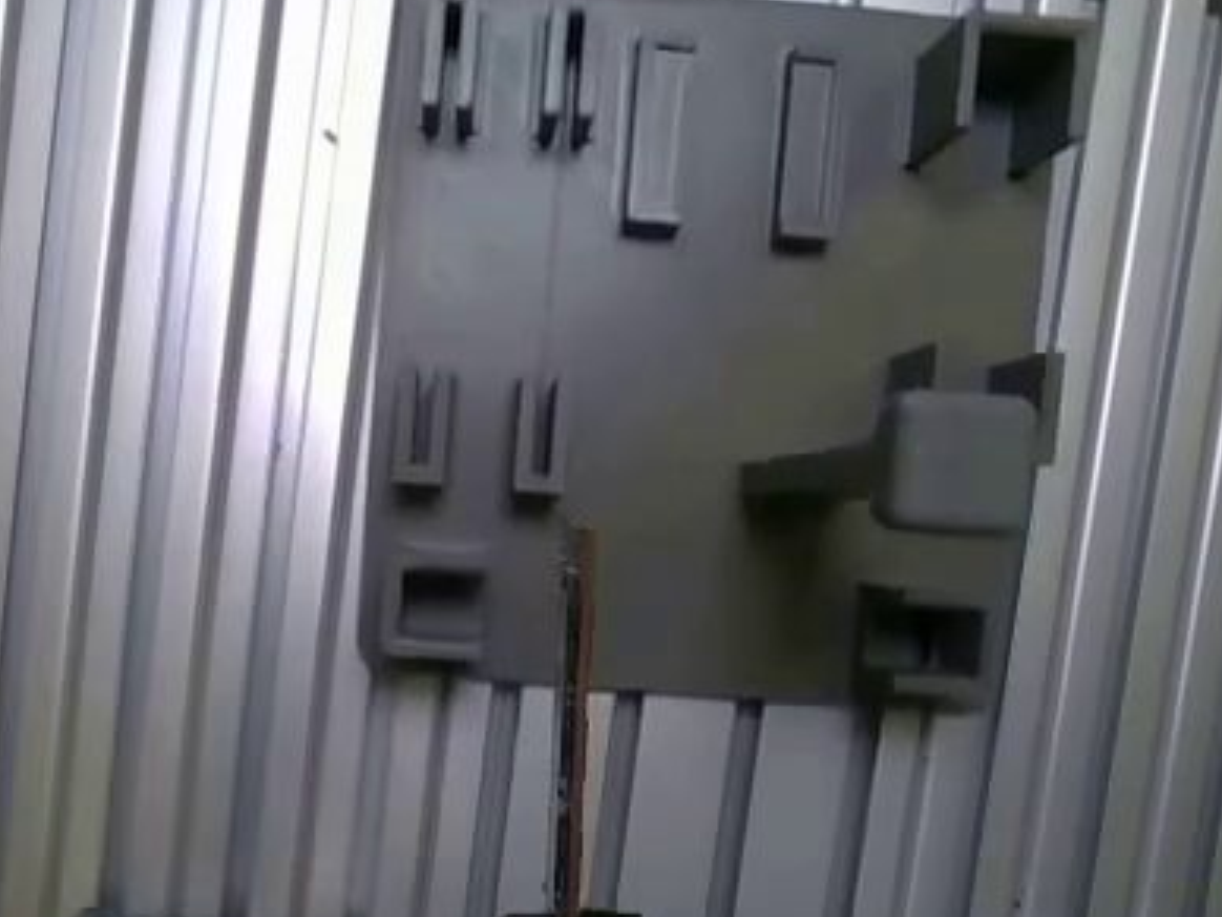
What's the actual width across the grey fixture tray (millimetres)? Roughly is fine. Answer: 200 mm
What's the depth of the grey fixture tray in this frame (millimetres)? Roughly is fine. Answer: 387 mm
